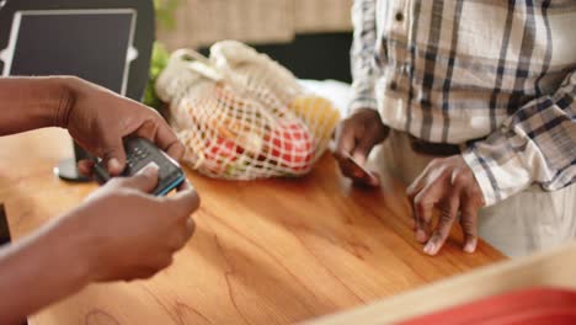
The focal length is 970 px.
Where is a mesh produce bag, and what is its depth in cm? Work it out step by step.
Pixel: (244, 113)
Edge pixels: (159, 76), (325, 149)
Size in pixels = √((325 − 159)² + (149 − 76)²) = 181 px
True size ≈ 31.9 cm
Distance from the camera = focal length × true size ÷ size in pixels = 970 × 31.9 ÷ 181 = 171.0 cm
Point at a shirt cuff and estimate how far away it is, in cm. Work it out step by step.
Pixel: (496, 172)
Edge pixels: (467, 149), (522, 190)
Size in pixels = √((522 − 467)² + (190 − 149)²) = 69 px
True size ≈ 10.8 cm
Distance from the camera = focal length × true size ÷ size in pixels = 970 × 10.8 ÷ 69 = 151.8 cm
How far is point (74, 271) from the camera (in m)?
1.10
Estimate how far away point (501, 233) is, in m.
1.65
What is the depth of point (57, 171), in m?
1.72
